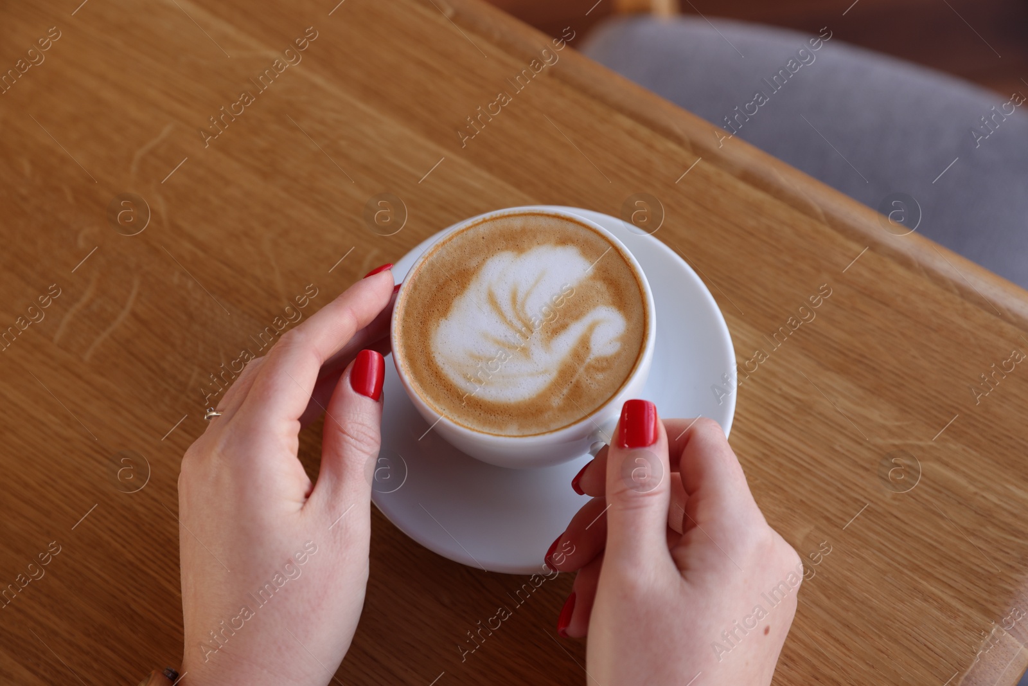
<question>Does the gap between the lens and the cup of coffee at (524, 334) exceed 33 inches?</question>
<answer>Nope.</answer>
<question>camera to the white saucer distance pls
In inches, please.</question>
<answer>14.5 inches.</answer>
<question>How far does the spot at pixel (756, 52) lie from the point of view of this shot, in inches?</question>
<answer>19.9 inches.</answer>
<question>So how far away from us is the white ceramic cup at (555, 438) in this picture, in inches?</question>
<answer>13.4 inches.</answer>
